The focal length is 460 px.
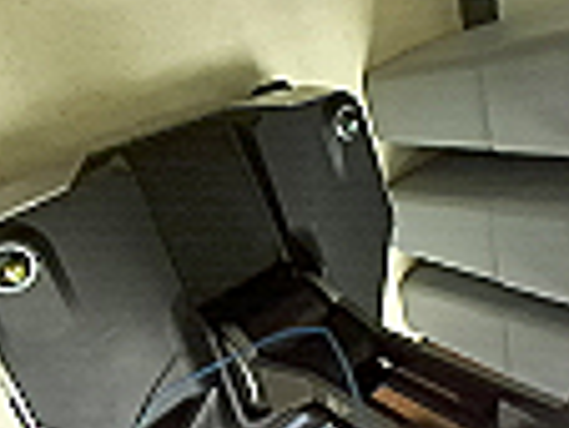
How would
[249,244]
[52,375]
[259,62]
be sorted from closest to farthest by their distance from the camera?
1. [52,375]
2. [249,244]
3. [259,62]

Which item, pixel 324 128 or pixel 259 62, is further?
pixel 259 62

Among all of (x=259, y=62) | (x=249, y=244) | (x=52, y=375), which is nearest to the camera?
(x=52, y=375)

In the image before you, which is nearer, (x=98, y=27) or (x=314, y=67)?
(x=98, y=27)

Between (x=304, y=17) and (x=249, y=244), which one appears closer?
(x=249, y=244)

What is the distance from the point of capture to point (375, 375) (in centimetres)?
45.7

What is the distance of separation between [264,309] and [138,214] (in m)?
0.212

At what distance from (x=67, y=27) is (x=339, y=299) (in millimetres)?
639

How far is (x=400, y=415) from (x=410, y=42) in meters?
1.122

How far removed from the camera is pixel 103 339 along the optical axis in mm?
577

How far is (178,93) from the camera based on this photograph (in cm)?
89.8

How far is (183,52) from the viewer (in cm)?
89.7

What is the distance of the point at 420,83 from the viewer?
1.064 m

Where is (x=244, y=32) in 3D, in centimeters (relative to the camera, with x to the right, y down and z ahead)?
(-8.6, -38.7, 97.3)

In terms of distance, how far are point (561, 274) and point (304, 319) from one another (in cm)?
63.1

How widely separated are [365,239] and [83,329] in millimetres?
486

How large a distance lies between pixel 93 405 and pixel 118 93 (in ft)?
1.749

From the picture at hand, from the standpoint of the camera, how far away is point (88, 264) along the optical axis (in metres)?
0.565

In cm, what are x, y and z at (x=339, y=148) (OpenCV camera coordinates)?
(9.4, -11.2, 78.3)

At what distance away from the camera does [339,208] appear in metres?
0.789

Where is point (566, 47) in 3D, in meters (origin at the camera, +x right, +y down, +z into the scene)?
(0.498, -0.294, 0.818)

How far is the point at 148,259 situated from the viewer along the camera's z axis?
0.601 meters

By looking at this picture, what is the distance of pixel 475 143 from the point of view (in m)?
1.021
